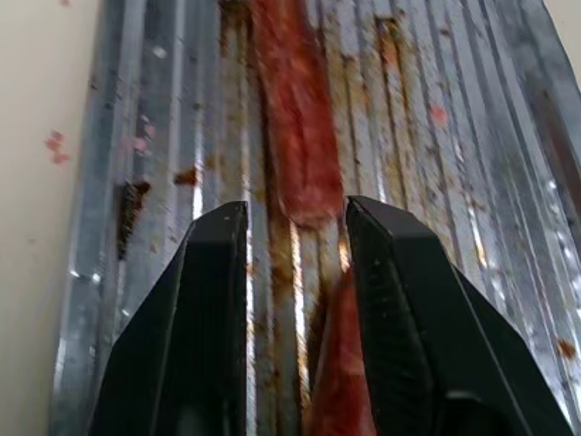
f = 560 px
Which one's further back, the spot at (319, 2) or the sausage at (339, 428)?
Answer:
The spot at (319, 2) is more distant.
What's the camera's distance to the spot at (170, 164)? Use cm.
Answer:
15 cm, roughly.
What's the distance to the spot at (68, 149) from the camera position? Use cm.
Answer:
16 cm or so.
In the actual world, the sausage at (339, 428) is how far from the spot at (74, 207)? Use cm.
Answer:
Close to 8 cm.
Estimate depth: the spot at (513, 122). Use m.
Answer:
I'd estimate 0.18 m.
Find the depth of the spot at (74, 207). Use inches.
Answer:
Around 5 in.
